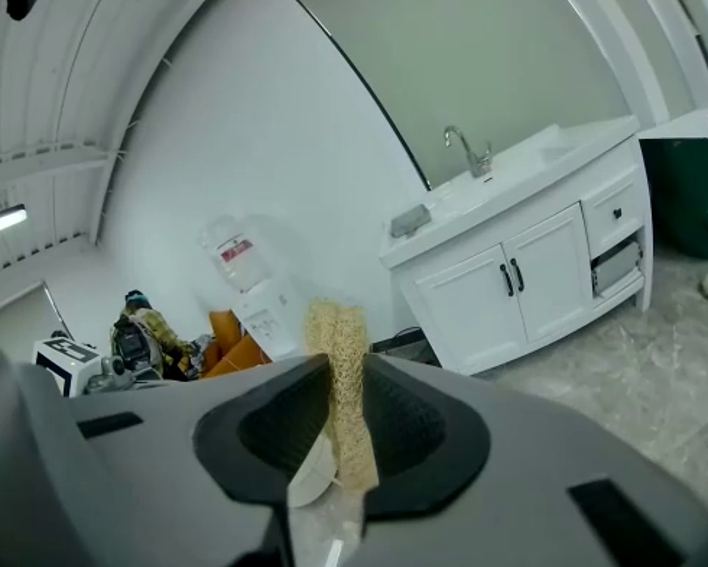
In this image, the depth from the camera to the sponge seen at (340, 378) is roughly 112 millimetres.
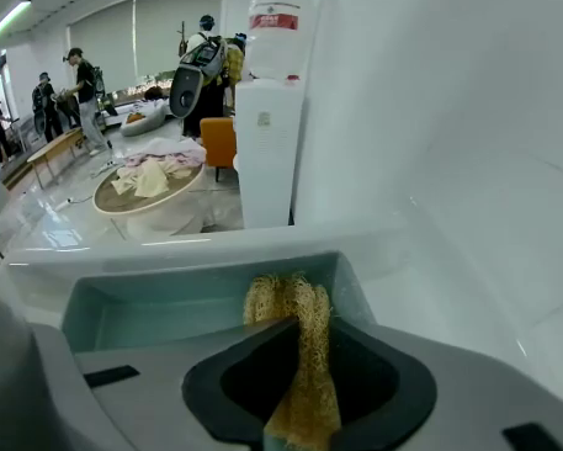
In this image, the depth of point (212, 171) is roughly 1694 millimetres.
